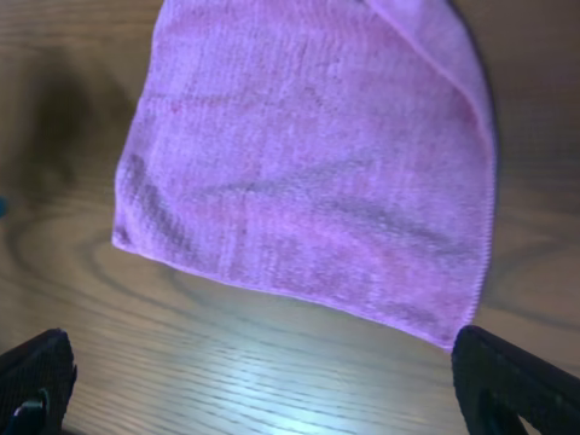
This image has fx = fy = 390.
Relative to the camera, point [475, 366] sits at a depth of 9 centimeters.
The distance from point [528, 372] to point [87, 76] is 44 centimeters.
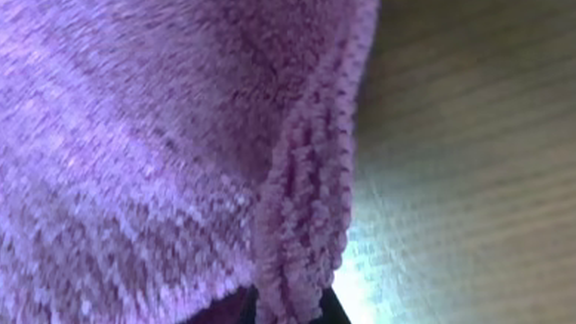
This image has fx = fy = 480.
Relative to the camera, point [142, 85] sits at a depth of 11 centimeters.
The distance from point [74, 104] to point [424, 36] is 8 centimeters.
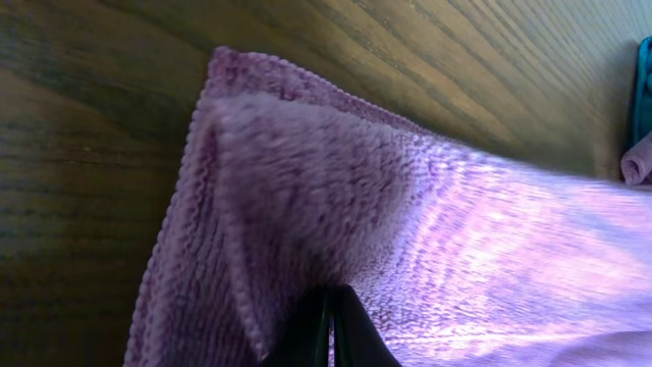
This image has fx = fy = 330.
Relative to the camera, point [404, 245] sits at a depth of 11 centimeters.
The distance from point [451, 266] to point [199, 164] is 10 centimeters.
